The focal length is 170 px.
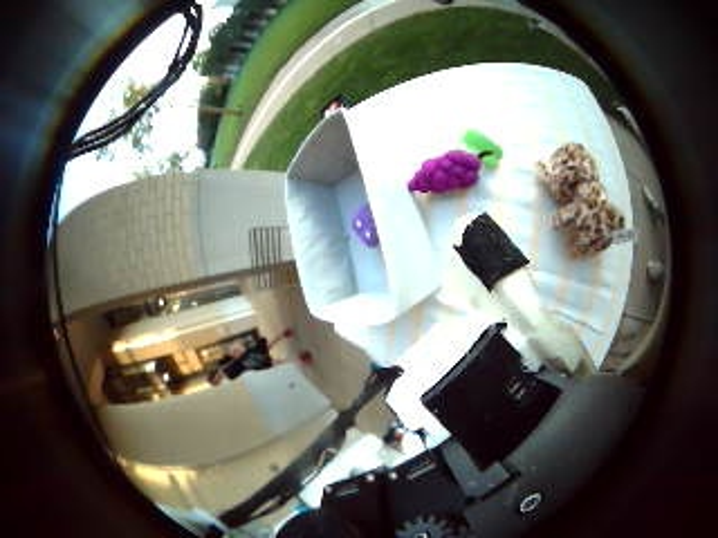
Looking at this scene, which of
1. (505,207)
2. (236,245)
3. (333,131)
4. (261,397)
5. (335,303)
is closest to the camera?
(505,207)

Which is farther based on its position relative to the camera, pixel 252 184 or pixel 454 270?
pixel 252 184

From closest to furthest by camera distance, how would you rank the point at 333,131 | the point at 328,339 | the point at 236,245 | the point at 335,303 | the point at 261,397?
the point at 333,131
the point at 335,303
the point at 236,245
the point at 328,339
the point at 261,397

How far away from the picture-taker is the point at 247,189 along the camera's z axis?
114.8cm

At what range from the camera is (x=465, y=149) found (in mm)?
230

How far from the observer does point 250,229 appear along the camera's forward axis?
119.9cm

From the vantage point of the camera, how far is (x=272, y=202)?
130.6 cm

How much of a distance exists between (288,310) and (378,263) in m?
3.131

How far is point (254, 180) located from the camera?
46.25 inches

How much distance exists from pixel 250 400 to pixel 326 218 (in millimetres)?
4017

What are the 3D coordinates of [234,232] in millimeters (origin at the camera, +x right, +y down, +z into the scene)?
(-943, -250, 1115)

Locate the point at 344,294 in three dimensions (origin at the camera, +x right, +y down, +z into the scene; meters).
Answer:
(-0.034, 0.076, 0.423)

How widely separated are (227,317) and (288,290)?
3.401 meters

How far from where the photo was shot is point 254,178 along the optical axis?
1.174 m

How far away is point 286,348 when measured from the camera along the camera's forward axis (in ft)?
12.299

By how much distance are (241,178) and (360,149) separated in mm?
1395

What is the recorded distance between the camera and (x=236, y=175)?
1.064m

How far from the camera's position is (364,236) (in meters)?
0.332

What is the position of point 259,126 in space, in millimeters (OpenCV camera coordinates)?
(-2261, -3165, 2841)

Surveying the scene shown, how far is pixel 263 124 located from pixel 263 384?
5.798m

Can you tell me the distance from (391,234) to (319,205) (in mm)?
277

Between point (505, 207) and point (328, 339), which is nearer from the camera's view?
point (505, 207)

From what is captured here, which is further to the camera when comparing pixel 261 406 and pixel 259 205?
pixel 261 406
